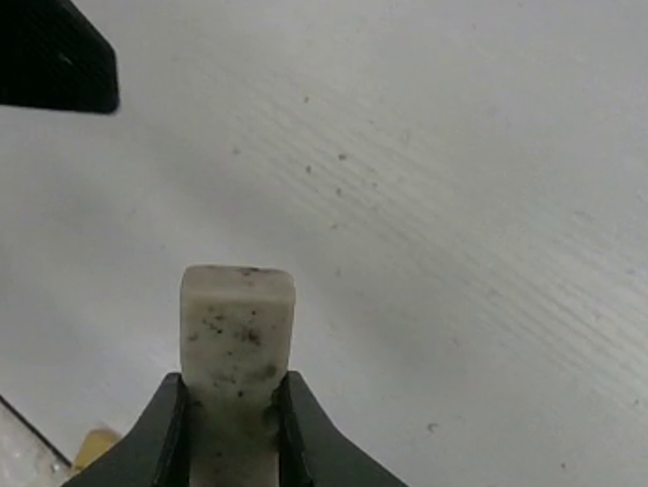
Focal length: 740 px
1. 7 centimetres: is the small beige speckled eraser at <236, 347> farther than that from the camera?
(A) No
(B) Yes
B
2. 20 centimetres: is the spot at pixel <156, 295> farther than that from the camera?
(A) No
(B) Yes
B
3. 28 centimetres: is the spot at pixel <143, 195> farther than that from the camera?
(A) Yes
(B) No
A
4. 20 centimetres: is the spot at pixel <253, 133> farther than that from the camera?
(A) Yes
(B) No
A
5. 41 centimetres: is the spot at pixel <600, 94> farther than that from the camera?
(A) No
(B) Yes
A
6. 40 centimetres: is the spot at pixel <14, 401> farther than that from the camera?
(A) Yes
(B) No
B
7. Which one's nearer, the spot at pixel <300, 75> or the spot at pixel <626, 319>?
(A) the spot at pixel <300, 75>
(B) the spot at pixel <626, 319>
B
